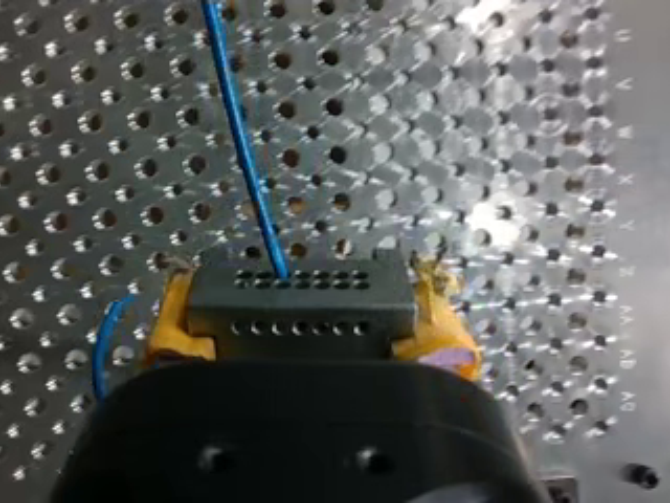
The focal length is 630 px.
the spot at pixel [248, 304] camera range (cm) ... 12
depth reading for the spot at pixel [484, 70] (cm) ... 27
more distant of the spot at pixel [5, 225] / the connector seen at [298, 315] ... spot at pixel [5, 225]
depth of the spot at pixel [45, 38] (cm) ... 25
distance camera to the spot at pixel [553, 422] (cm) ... 29
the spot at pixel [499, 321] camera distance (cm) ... 29
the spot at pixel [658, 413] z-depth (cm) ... 30
